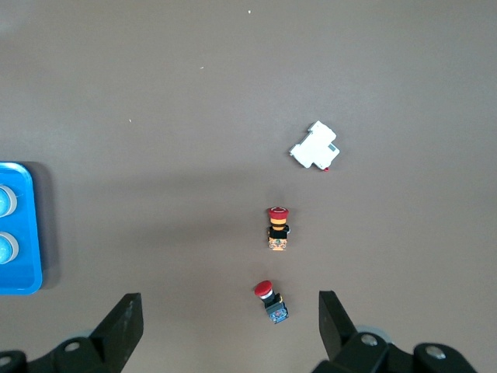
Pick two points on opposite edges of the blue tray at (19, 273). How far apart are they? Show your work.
Real size ~ 25.8 cm
Edges: (20, 165), (20, 294)
Size in pixels = 294 - 165 = 129 px
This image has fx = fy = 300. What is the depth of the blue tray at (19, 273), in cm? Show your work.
Distance from the camera = focal length * real size / size in pixels = 300 * 25.8 / 129 = 60.0 cm
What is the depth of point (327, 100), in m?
0.548
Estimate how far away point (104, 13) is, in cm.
53.8
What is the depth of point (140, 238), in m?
0.598
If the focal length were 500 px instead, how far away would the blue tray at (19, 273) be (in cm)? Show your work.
Distance from the camera = focal length * real size / size in pixels = 500 * 25.8 / 129 = 100.0 cm
